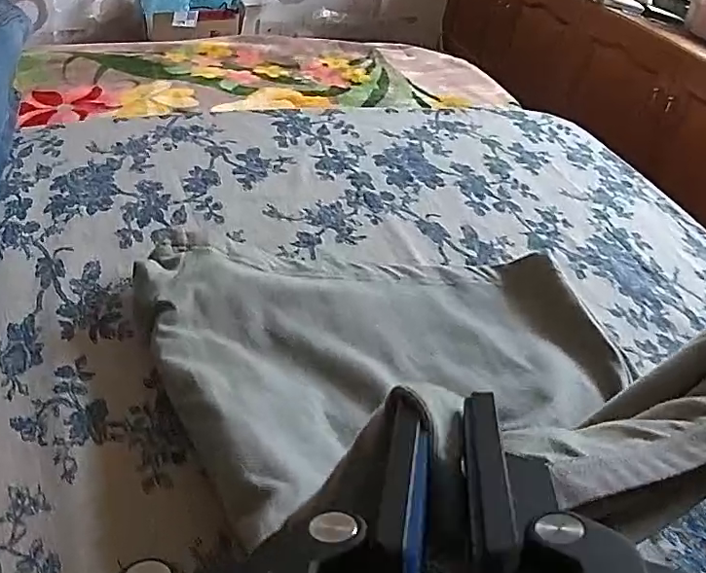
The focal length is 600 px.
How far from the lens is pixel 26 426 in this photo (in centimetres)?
20.7

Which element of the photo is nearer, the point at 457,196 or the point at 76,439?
the point at 76,439

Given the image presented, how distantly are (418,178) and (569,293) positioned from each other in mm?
151

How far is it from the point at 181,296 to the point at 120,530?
100 millimetres

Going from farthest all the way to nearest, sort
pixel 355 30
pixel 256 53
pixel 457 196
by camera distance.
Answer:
pixel 355 30 → pixel 256 53 → pixel 457 196

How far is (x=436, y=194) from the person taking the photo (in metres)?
0.384

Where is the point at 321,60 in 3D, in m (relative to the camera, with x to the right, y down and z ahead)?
(-0.079, -0.492, 1.258)

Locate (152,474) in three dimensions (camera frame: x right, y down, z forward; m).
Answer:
(-0.074, 0.067, 0.203)

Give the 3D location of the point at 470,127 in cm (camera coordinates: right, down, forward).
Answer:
(9.5, -13.1, 47.9)

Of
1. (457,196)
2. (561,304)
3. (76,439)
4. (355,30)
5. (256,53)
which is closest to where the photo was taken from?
(76,439)

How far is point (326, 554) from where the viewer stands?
73 mm

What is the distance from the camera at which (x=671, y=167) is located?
1.335m

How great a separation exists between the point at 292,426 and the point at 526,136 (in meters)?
0.373

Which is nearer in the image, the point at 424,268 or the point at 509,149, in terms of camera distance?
the point at 424,268

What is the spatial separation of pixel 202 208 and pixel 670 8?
1.723 meters

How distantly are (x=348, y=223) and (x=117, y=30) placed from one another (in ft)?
5.724

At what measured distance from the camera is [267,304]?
0.826 feet

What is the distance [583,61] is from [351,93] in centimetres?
79.8

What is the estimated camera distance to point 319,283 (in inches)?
10.62

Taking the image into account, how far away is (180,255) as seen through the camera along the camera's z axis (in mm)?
268

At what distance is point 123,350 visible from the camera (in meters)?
0.245

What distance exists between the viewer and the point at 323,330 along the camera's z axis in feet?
0.819

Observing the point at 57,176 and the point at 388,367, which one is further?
the point at 57,176
